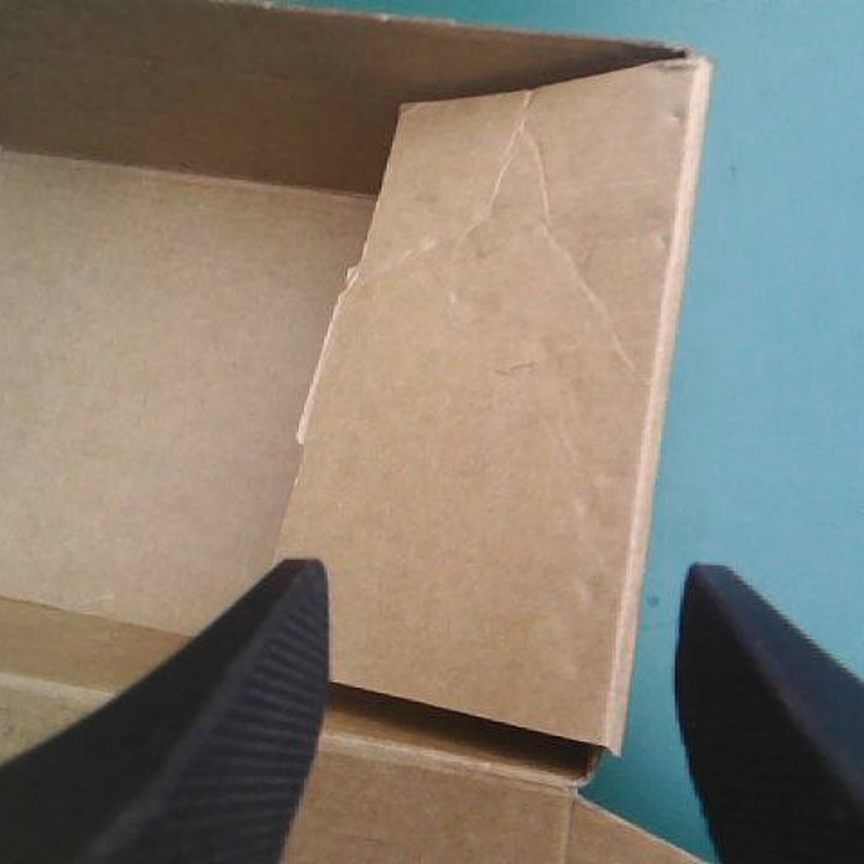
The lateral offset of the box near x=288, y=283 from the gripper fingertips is 82mm left.
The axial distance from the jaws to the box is 235mm.
